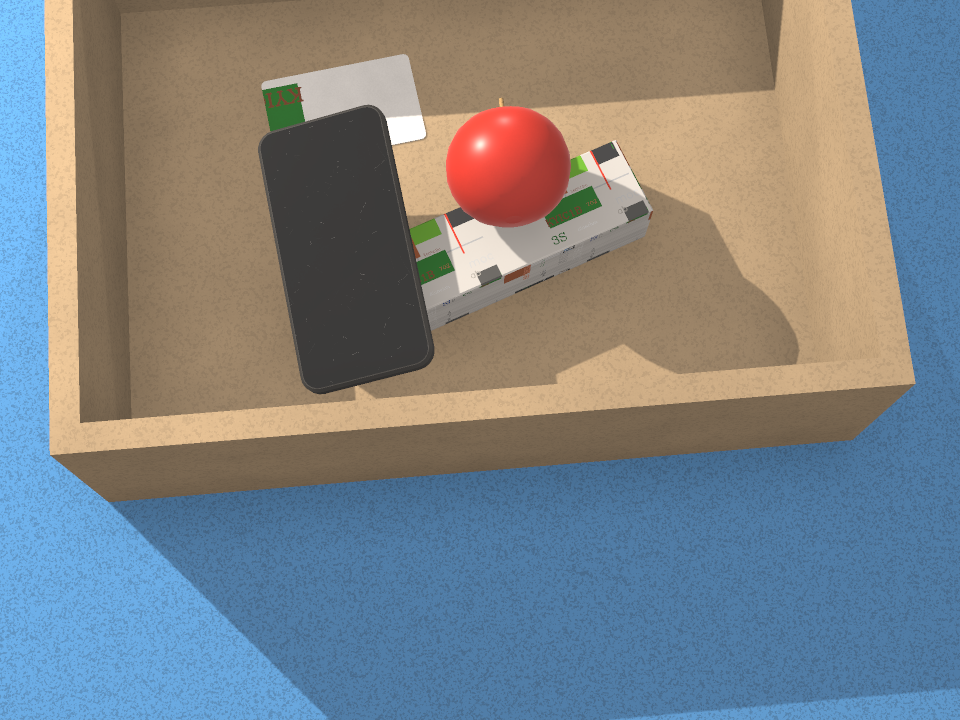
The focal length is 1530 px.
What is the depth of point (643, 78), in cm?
87.9
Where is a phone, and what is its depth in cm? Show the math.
Location: (345, 250)
Opposite edges: (316, 119), (371, 381)
Size in pixels = sqrt((371 - 316)^2 + (381 - 119)^2) = 268 px
Real size ≈ 14.5 cm
Distance from the camera = focal length * real size / size in pixels = 1530 * 14.5 / 268 = 82.8 cm
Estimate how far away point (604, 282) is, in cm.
84.5
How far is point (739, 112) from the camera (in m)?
0.874
